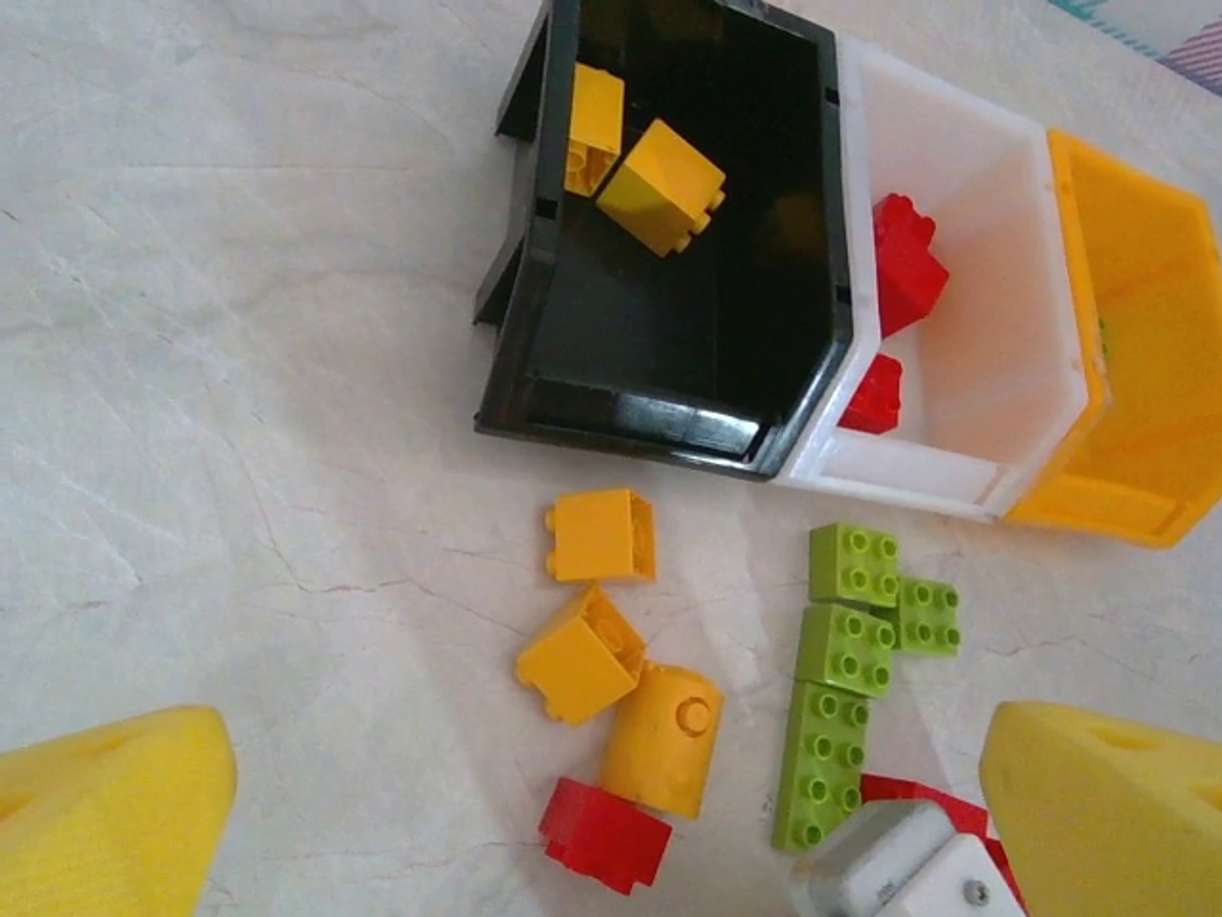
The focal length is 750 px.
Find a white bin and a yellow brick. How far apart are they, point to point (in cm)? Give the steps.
White bin: pixel (995, 381), depth ≈ 33.9 cm
Yellow brick: pixel (663, 195), depth ≈ 30.8 cm
Offset across the image ≈ 17.0 cm
Depth offset = 33.9 - 30.8 = 3.1 cm
Straight-line distance = sqrt(offset across the image^2 + depth offset^2) = sqrt(17.0^2 + 3.1^2) = 17.3 cm
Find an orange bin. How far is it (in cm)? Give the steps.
Position in the image: (1135, 472)
Opposite edges: (1111, 536), (1151, 177)
Apparent size = sqrt((1151 - 1111)^2 + (536 - 177)^2) = 361 px
Real size ≈ 18.1 cm
Distance from the camera = focal length * real size / apparent size = 750 * 18.1 / 361 = 37.6 cm
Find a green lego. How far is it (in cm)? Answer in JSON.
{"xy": [825, 736], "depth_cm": 29.3}
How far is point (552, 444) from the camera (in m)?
0.27
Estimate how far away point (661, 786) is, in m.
0.25
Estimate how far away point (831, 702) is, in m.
0.30
